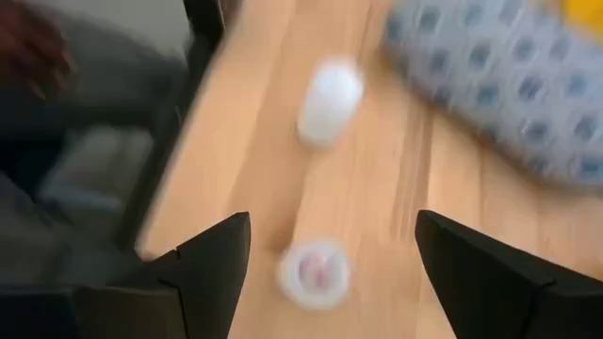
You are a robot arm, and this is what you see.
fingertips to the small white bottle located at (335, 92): 4 inches
